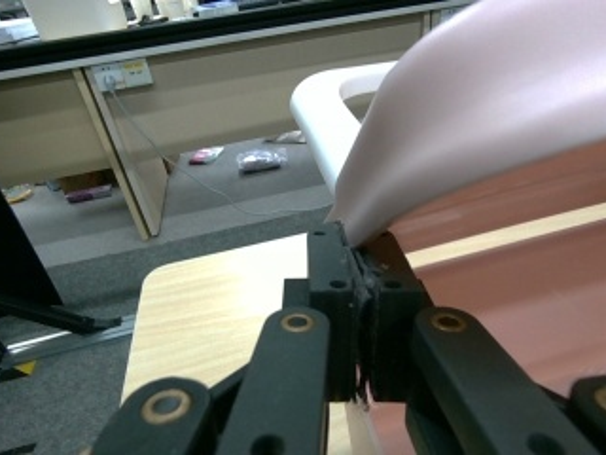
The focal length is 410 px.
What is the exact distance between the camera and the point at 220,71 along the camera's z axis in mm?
1385

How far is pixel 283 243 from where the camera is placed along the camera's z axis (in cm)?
45.2

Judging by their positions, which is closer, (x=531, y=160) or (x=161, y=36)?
(x=531, y=160)

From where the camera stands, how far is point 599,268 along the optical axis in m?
0.230

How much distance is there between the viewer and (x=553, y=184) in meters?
0.178

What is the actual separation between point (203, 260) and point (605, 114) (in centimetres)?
41.8

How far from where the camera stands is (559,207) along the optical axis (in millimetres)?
183

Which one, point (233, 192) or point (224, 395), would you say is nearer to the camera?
point (224, 395)

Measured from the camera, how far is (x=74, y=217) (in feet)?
6.207

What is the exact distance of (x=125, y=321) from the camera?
1.259 m

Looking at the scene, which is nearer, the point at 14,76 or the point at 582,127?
the point at 582,127

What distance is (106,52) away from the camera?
2.878 feet

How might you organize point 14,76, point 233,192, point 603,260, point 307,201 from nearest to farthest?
point 603,260, point 14,76, point 307,201, point 233,192

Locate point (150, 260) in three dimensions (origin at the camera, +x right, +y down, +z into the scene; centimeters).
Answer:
(-56.5, 12.3, 153.8)

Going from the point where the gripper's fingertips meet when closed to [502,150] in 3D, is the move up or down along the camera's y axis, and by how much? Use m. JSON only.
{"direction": "up", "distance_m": 0.020}

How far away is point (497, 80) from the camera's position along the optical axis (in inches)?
2.71

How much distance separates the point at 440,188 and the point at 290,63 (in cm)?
144.7

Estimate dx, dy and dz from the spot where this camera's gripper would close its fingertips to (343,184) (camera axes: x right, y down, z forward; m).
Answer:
(-0.001, -0.019, 0.002)

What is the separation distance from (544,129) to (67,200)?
2.323 metres

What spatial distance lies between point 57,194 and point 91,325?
46.65 inches

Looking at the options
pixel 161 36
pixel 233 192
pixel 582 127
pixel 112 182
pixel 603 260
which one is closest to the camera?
pixel 582 127

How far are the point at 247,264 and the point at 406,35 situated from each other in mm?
1282

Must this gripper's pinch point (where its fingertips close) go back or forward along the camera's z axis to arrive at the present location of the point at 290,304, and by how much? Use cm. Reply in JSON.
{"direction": "back", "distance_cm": 2.8}

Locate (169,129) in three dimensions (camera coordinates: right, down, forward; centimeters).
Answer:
(-47.1, -34.5, 146.3)

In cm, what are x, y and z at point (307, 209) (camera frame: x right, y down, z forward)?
(2.0, -7.4, 169.7)

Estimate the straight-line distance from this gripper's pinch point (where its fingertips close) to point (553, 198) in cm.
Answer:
12.3

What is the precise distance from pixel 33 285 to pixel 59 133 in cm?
54.5
